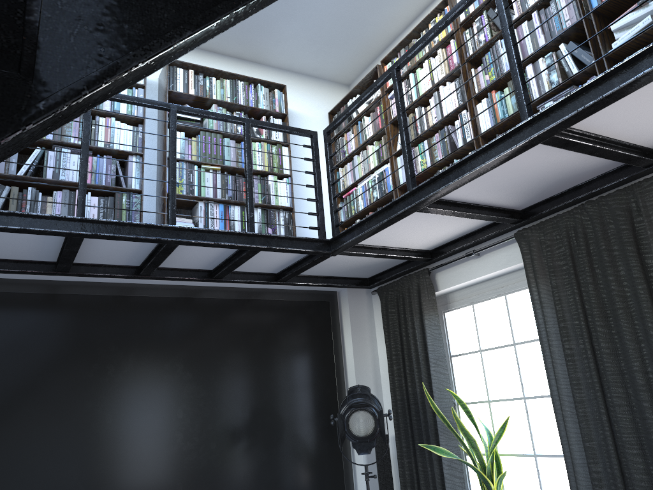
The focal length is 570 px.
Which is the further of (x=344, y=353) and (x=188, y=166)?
(x=344, y=353)

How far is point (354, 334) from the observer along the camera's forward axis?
4.80 meters

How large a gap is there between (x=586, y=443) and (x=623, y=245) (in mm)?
1042

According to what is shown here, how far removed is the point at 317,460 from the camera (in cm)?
441

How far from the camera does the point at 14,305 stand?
12.3 ft

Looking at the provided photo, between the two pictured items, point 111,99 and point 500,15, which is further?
point 111,99

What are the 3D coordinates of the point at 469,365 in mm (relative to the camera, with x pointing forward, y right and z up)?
(4104, 1040, -1038)

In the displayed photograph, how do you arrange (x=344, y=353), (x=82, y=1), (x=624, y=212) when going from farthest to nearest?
(x=344, y=353), (x=624, y=212), (x=82, y=1)

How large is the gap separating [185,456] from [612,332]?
2.88 metres

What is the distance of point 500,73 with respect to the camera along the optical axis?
3.54 metres

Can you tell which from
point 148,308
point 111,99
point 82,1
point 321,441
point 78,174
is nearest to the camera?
point 82,1

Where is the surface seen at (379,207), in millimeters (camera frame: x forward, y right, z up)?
(4700, 443, 127)

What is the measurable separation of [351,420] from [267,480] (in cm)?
97

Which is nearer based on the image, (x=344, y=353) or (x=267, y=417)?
(x=267, y=417)

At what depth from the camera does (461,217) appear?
141 inches

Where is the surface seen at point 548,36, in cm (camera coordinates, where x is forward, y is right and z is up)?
(324, 127, 107)

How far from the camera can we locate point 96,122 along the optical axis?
13.1 ft

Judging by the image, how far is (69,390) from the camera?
147 inches

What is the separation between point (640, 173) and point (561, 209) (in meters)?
0.53

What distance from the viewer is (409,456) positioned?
422cm

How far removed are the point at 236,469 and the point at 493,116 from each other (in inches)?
119

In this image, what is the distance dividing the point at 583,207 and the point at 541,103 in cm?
65

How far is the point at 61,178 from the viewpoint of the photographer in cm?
378
